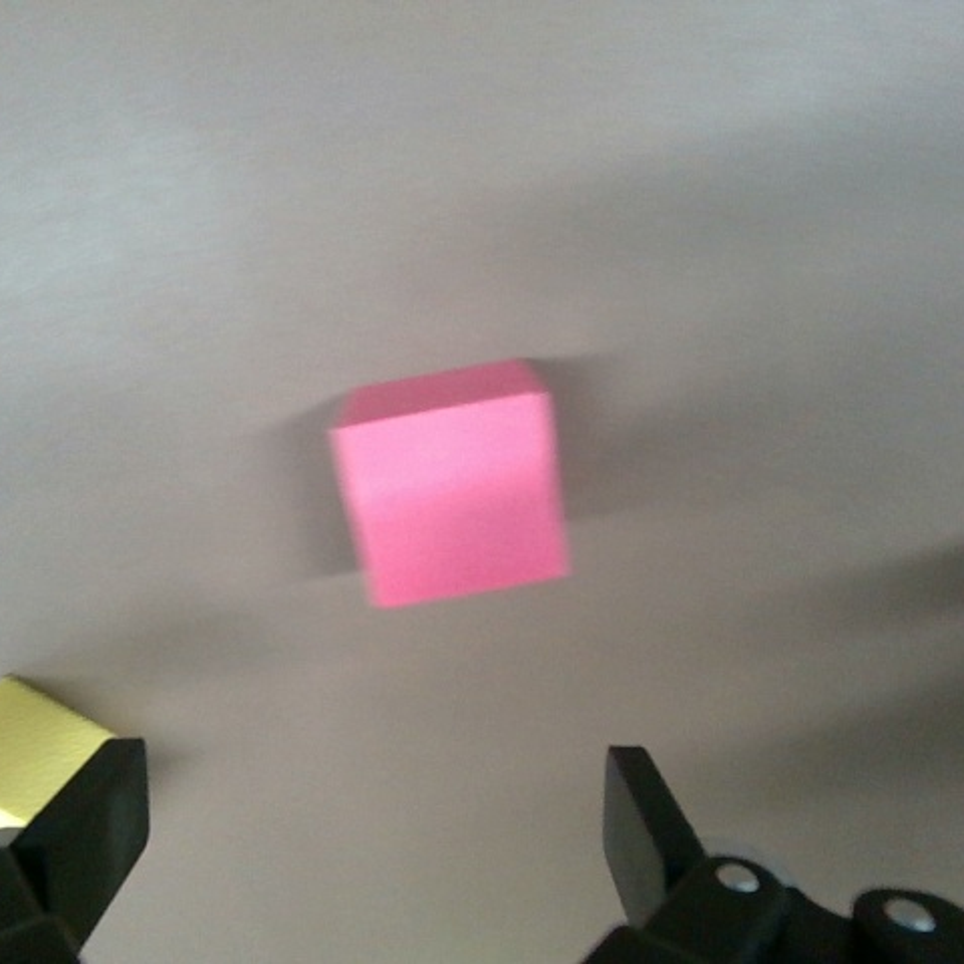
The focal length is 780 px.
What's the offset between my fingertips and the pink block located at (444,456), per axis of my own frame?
1.6 cm right, then 6.6 cm up, then 7.2 cm forward
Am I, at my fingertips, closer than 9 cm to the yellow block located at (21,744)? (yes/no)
No
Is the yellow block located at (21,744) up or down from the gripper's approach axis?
Down
